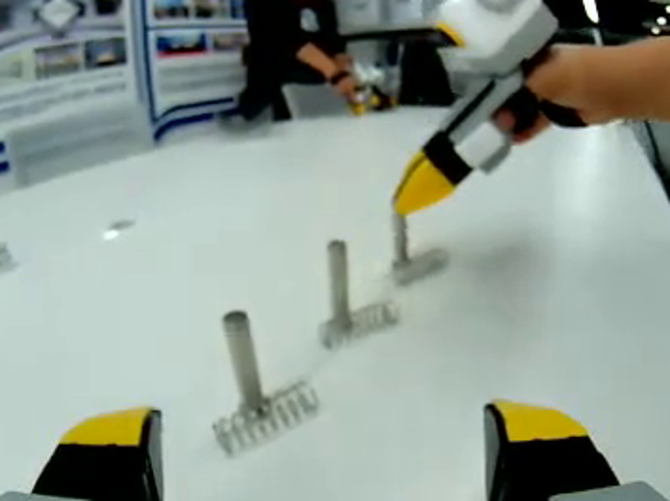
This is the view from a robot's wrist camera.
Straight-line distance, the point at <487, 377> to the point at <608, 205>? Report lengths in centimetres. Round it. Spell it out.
Thirty-nine centimetres
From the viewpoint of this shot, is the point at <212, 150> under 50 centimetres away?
No
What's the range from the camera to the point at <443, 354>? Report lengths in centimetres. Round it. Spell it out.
Twenty-two centimetres
